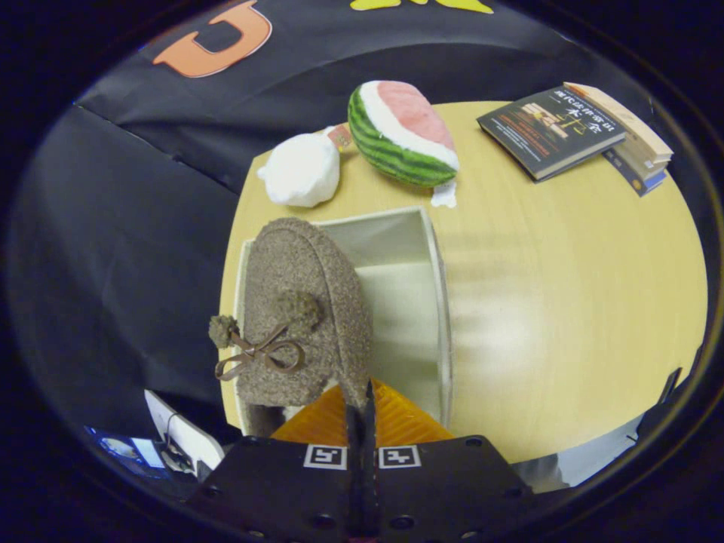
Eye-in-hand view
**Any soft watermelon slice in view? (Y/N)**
Y.

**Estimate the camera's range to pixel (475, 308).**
293 millimeters.

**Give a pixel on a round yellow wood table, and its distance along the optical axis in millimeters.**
(557, 302), 245 millimeters

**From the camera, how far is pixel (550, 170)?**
259 millimeters.

